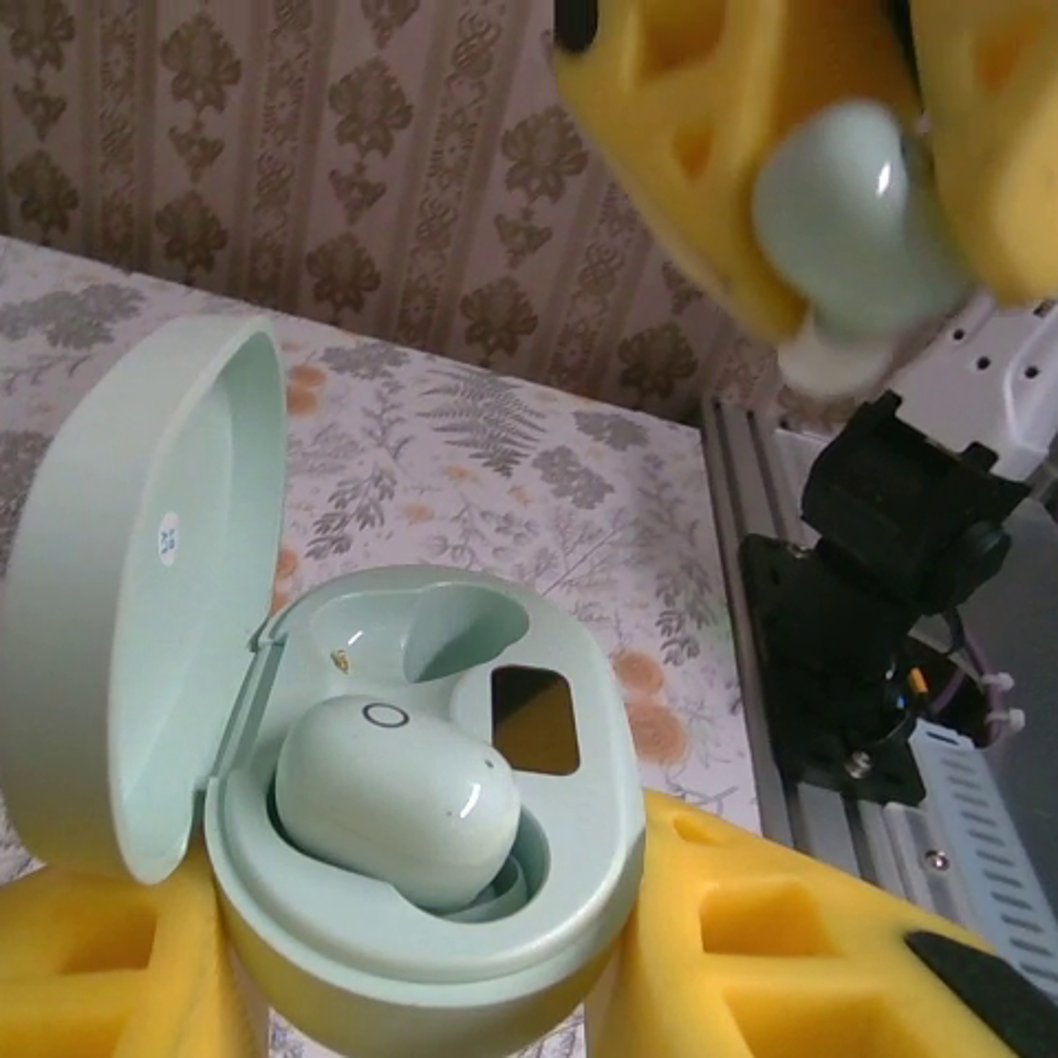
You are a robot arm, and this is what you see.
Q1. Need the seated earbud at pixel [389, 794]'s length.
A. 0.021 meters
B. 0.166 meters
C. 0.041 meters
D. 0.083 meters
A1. A

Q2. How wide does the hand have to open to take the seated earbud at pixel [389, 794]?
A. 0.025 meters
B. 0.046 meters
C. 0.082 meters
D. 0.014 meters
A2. D

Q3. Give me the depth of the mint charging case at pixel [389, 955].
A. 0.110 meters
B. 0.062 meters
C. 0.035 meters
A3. B

